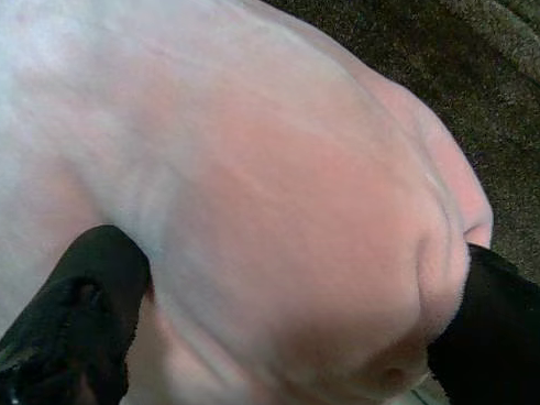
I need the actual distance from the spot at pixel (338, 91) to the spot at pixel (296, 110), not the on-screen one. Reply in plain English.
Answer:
Roughly 0.3 inches in a straight line.
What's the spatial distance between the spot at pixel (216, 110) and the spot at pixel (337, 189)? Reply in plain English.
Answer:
About 0.9 inches apart.
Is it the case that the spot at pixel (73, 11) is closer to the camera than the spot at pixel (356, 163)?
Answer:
no
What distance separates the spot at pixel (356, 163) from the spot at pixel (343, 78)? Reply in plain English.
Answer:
Around 0.6 inches, point to point.
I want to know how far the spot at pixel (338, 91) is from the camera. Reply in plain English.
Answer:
It's roughly 2.9 inches from the lens.
